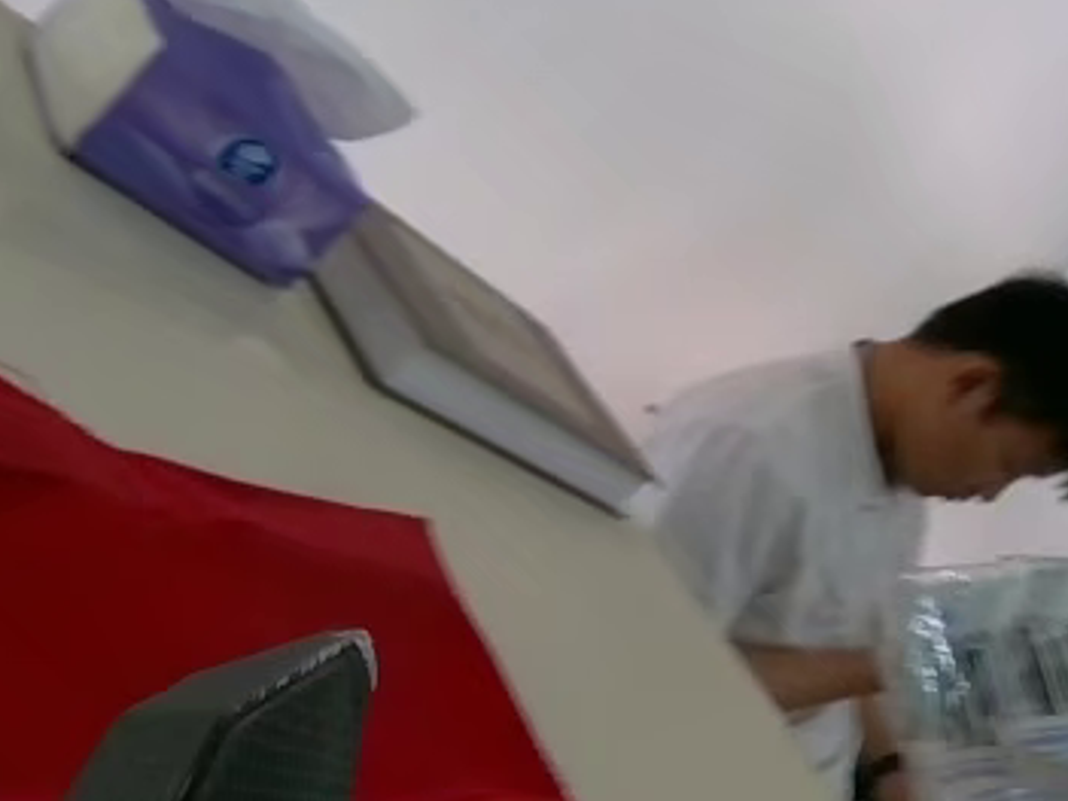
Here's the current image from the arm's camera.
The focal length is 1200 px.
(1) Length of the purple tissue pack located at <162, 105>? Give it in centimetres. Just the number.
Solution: 15.4
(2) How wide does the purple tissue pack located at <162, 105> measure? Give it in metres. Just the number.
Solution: 0.081
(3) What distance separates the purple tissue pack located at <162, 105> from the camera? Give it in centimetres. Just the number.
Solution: 48.6
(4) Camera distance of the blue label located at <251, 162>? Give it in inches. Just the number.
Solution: 20.4
